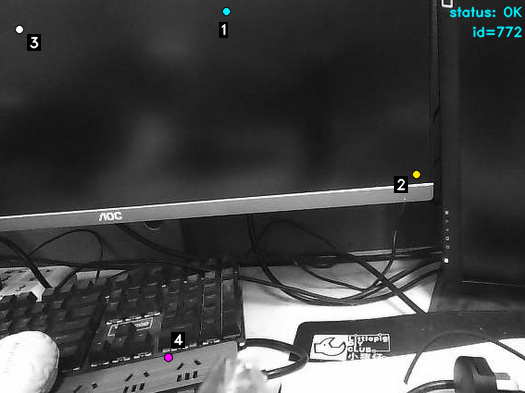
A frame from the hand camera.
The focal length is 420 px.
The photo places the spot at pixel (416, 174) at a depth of 38.0 cm.
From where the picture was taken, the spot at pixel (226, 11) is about 35.4 cm away.
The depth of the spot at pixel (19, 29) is 37.7 cm.
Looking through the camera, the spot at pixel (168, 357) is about 36.3 cm away.
